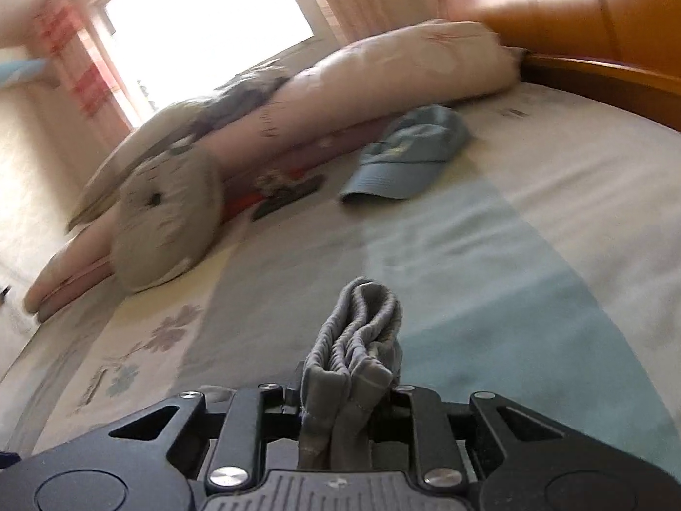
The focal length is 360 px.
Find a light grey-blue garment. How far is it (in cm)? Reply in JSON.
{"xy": [353, 362], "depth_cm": 10.4}
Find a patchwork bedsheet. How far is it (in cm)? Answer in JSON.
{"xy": [565, 272], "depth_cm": 24.0}
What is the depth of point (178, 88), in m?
2.253
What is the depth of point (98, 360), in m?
0.535
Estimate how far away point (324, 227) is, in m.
0.510
